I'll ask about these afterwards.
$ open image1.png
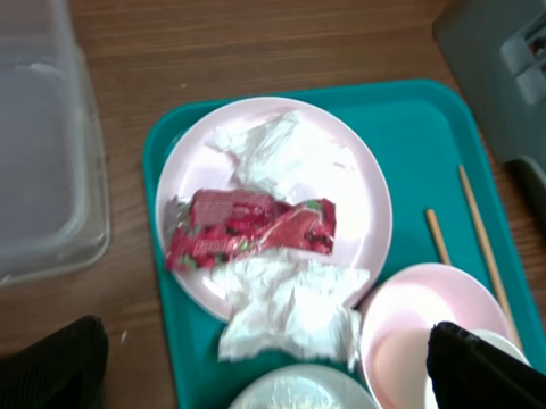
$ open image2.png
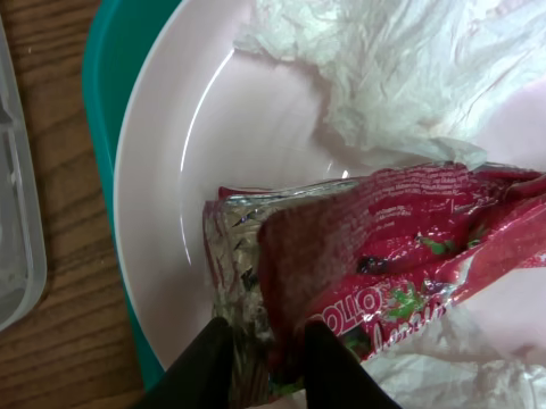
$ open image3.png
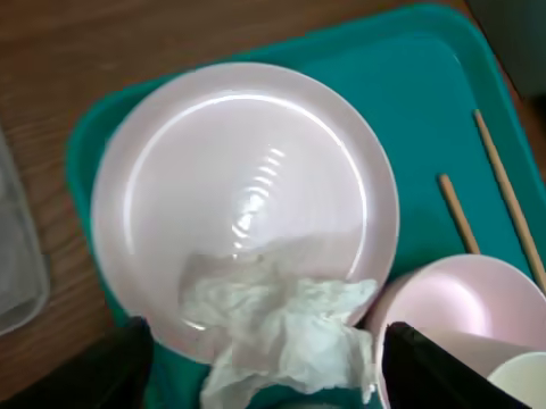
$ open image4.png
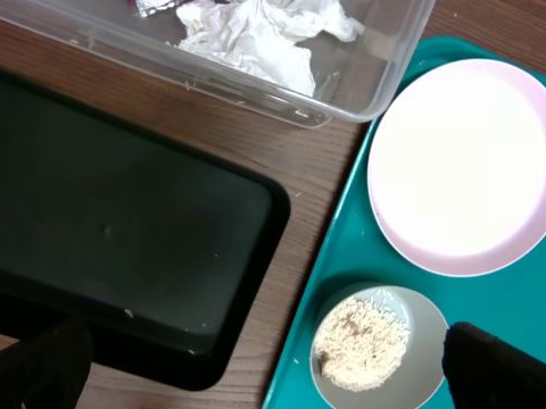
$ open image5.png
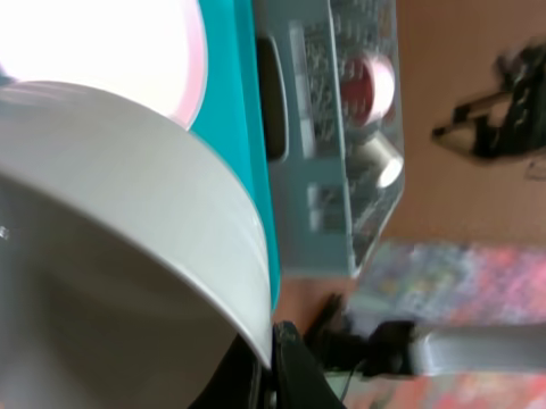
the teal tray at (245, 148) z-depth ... 43.0 cm
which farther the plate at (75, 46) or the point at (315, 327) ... the point at (315, 327)
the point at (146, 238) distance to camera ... 6.7 cm
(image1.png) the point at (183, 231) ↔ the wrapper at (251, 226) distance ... 5.0 cm
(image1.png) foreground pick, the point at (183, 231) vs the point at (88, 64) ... the point at (183, 231)
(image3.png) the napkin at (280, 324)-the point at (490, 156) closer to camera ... the napkin at (280, 324)
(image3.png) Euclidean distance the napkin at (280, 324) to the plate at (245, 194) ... 8.6 cm
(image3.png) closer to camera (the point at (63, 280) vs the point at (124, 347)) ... the point at (124, 347)
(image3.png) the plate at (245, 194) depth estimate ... 24.3 cm
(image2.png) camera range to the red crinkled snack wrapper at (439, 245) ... 9.4 cm
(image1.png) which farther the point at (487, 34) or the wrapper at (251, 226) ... the point at (487, 34)
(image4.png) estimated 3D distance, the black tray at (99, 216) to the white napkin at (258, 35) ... 19.4 cm
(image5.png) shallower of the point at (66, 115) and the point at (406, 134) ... the point at (66, 115)
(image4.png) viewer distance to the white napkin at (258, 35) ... 26.9 cm
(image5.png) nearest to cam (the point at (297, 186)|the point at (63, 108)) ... the point at (63, 108)
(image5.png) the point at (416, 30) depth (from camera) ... 90.8 cm
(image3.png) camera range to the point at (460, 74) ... 28.3 cm
